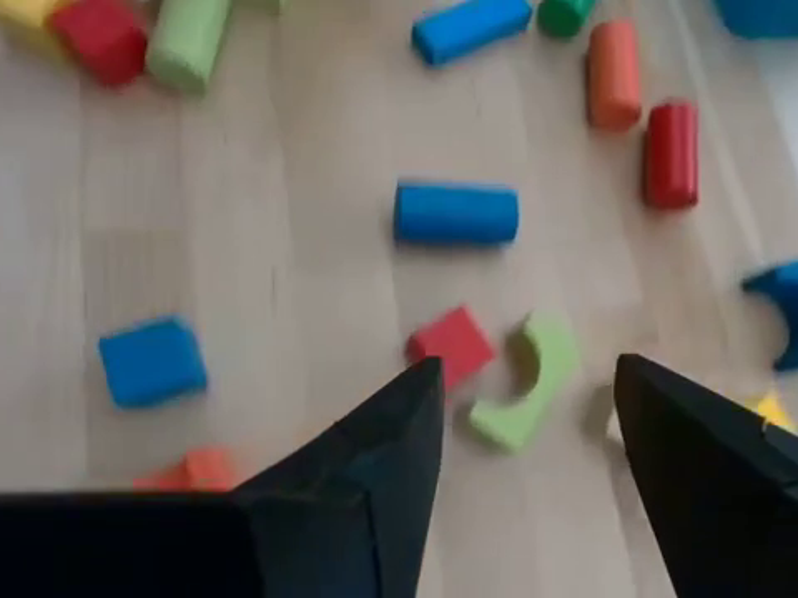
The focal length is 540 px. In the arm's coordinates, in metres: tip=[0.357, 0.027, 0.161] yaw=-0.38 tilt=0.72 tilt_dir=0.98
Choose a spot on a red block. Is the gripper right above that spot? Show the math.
Red block: pixel (451, 339)
Where the gripper would land: (438, 449)
Gap right in the picture ≈ 0.002 m
Gap up in the picture ≈ 0.047 m
Picture right, in the arm's axes = (cos(yaw), sin(yaw)) = (cos(-0.38), sin(-0.38)) = (0.929, -0.371)
Picture up, in the arm's axes = (-sin(yaw), cos(yaw)) = (0.371, 0.929)
Move = gap right × picture right + gap up × picture up = 0.002 × (0.929, -0.371) + 0.047 × (0.371, 0.929) = (0.019, 0.043) m
Target = tip + move = (0.357, 0.027) + (0.019, 0.043) = (0.376, 0.070) m
Distance to move = √(0.019² + 0.043²) = 0.047 m
Lined up (within 0.02 m)? 0.047 ≥ 0.02, so no
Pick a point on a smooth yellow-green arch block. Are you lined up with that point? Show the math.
Smooth yellow-green arch block: pixel (506, 422)
Where the gripper would land: (438, 449)
Gap right in the picture ≈ 0.027 m
Gap up in the picture ≈ 0.010 m
Picture right, in the arm's axes = (cos(yaw), sin(yaw)) = (cos(-0.38), sin(-0.38)) = (0.929, -0.371)
Picture up, in the arm's axes = (-sin(yaw), cos(yaw)) = (0.371, 0.929)
Move = gap right × picture right + gap up × picture up = 0.027 × (0.929, -0.371) + 0.010 × (0.371, 0.929) = (0.029, -0.001) m
Target = tip + move = (0.357, 0.027) + (0.029, -0.001) = (0.386, 0.026) m
Distance to move = √(0.029² + (-0.001)²) = 0.029 m
Lined up (within 0.02 m)? 0.029 ≥ 0.02, so no
